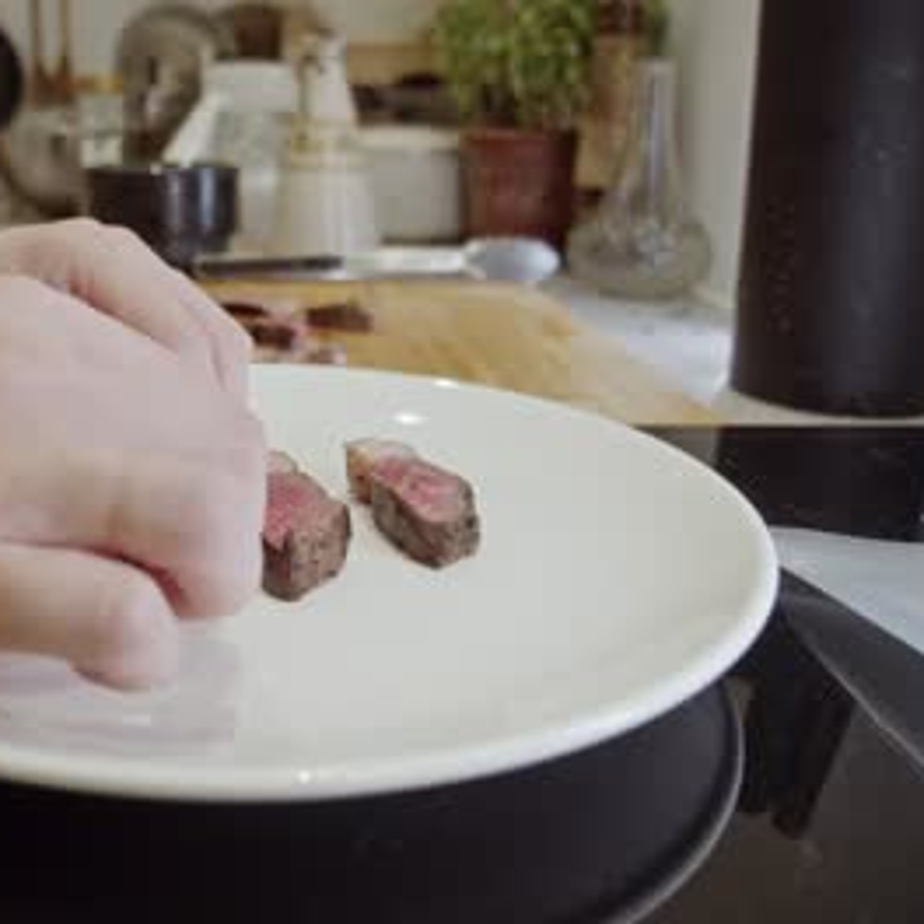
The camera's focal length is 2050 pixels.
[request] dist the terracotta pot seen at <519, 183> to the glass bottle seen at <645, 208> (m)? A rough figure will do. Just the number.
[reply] 0.2
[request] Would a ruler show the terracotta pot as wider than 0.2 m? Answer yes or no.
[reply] no
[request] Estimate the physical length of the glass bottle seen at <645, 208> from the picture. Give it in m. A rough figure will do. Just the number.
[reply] 0.2
